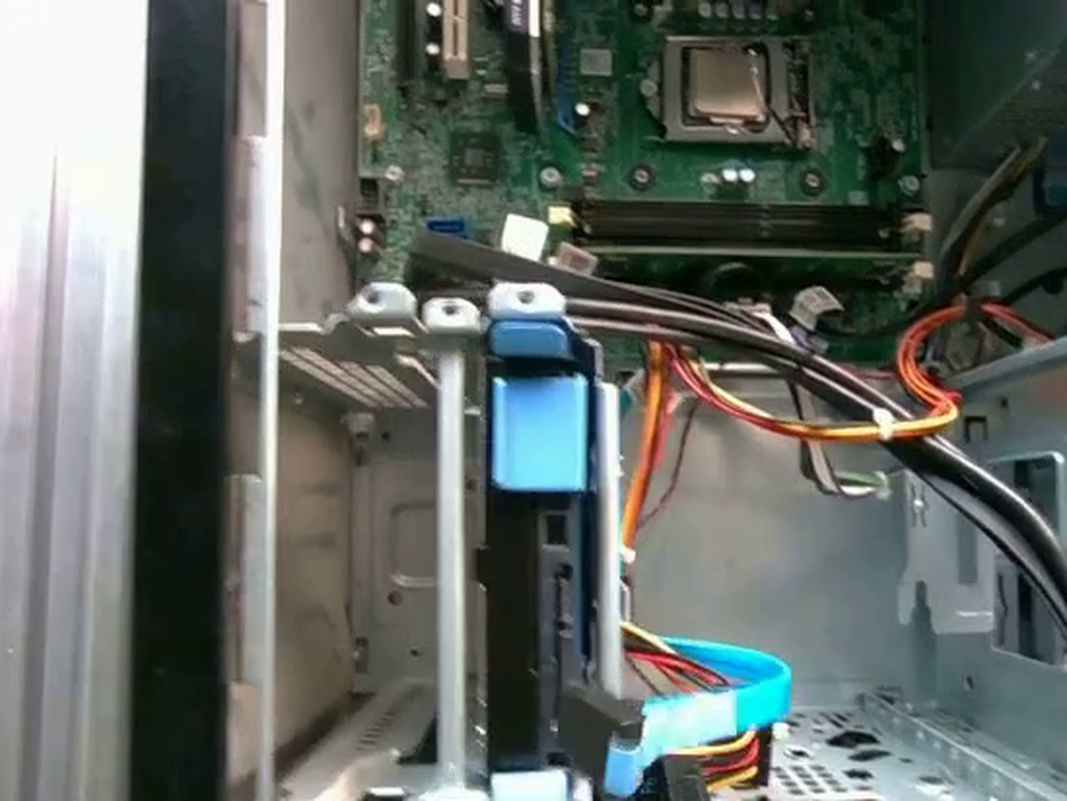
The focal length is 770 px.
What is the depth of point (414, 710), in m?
0.26
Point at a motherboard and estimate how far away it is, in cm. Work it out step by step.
Position in the image: (714, 146)
Edge pixels: (360, 163), (922, 163)
Span in the image = 922 - 360 = 562 px
True span ≈ 24.3 cm
Distance from the camera = focal length * true span / span in the image = 770 * 24.3 / 562 = 33.3 cm
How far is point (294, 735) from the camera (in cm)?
23.2
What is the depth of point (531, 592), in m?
0.18
